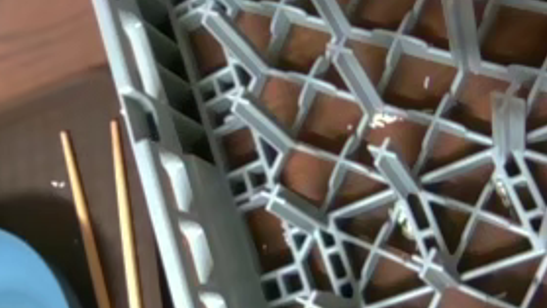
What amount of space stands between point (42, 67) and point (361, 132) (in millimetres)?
262

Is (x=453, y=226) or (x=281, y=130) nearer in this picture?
(x=453, y=226)

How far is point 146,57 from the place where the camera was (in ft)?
1.181

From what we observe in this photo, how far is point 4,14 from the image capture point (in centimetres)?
51.7

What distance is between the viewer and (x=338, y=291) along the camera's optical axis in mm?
350

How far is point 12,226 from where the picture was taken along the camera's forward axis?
0.454 m

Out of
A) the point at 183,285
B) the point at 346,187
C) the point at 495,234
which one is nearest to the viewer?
the point at 183,285

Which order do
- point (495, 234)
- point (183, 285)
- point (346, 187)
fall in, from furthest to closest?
point (346, 187) > point (495, 234) > point (183, 285)

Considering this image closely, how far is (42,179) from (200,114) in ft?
0.457

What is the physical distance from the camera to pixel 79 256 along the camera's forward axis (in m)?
0.428

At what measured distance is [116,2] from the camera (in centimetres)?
36.0

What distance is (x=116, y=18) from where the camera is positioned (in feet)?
1.156

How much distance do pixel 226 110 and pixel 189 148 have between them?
4.5 centimetres

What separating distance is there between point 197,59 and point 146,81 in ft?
0.271

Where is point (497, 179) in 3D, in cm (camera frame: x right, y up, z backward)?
(11.0, -1.4, -33.9)

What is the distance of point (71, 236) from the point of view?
0.434 meters

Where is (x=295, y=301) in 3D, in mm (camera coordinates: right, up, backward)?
(11, -83, -357)

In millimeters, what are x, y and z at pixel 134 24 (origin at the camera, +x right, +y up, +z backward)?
(-80, 74, -367)

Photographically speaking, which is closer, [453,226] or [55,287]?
[453,226]

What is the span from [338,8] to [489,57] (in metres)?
0.083

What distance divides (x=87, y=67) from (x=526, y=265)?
1.055ft

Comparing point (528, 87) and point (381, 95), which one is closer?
point (528, 87)

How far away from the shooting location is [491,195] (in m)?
0.340
